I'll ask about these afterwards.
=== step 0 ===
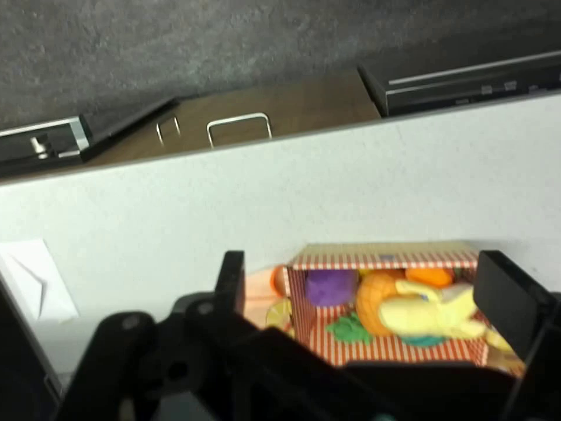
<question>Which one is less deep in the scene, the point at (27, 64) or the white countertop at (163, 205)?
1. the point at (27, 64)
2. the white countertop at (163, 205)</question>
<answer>2</answer>
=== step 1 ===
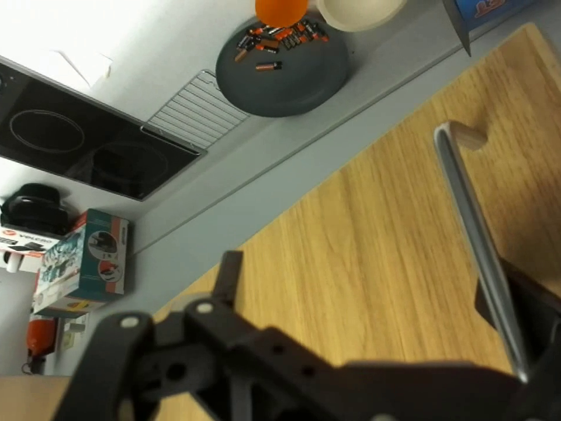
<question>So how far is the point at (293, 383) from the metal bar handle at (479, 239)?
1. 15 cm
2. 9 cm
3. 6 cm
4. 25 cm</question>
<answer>2</answer>
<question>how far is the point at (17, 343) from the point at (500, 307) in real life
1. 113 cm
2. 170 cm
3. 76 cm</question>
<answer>2</answer>
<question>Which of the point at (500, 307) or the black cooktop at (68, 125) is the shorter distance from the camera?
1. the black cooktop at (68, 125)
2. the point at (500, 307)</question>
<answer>2</answer>
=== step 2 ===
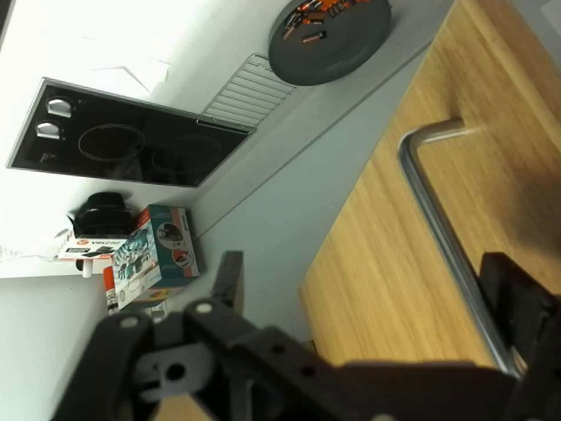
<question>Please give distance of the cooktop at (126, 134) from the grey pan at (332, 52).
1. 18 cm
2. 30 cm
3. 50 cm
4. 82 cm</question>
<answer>3</answer>
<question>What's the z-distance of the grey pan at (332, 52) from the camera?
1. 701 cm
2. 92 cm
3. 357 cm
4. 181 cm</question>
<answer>2</answer>
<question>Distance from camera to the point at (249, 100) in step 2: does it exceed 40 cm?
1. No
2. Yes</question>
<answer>2</answer>
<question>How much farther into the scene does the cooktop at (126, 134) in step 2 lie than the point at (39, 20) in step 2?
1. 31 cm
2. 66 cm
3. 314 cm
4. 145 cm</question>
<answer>1</answer>
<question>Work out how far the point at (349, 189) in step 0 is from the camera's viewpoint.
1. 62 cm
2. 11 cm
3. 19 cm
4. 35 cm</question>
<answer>1</answer>
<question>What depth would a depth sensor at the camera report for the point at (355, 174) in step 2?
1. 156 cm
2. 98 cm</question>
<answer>2</answer>
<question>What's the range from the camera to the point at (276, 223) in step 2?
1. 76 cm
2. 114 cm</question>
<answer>2</answer>
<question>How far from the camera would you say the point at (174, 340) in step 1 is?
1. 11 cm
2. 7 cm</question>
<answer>1</answer>
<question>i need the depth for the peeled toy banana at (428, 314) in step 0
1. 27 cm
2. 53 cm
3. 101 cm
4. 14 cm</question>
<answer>2</answer>
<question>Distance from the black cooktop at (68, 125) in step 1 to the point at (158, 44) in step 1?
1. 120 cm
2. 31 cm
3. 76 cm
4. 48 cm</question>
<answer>2</answer>
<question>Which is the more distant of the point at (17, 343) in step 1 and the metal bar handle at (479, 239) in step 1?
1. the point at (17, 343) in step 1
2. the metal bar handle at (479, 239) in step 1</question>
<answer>1</answer>
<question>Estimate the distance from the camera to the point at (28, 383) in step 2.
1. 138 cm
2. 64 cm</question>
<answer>1</answer>
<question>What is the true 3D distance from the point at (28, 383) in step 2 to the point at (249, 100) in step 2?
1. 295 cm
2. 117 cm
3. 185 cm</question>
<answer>2</answer>
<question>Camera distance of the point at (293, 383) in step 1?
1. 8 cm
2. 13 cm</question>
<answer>1</answer>
